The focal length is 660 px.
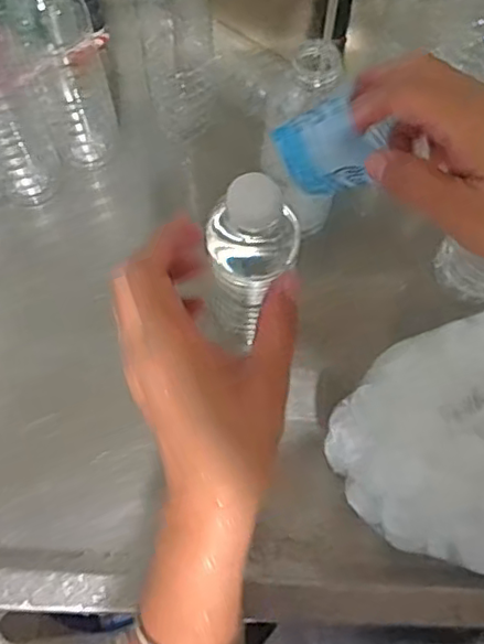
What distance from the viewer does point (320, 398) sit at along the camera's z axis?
0.54 m

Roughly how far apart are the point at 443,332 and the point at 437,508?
132mm

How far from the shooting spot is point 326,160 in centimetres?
33.3

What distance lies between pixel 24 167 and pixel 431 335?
37.8 centimetres

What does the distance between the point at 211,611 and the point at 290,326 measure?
0.443 ft

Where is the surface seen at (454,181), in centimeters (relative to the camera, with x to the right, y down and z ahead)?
(9.3, -6.2, 28.6)

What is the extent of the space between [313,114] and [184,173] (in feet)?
1.15

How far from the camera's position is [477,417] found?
507mm

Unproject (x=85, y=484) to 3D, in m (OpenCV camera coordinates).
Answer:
(-0.134, 0.137, 0.575)

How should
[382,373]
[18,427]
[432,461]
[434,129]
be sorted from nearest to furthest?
[434,129]
[432,461]
[382,373]
[18,427]

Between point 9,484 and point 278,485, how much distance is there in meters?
0.22

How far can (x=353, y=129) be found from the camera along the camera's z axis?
1.043 feet

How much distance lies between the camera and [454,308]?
565 millimetres

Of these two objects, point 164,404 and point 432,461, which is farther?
point 432,461

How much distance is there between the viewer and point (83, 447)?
0.60 metres

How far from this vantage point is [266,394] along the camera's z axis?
31.4cm

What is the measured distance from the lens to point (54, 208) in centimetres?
62.9

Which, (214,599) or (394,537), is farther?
(394,537)

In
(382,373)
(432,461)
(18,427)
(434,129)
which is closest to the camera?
(434,129)

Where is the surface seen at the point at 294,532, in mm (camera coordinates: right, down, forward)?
(40, 157, 519)

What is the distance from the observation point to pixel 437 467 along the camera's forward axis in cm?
45.6

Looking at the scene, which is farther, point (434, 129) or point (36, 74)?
point (36, 74)

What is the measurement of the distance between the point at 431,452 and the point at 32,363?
35.4cm
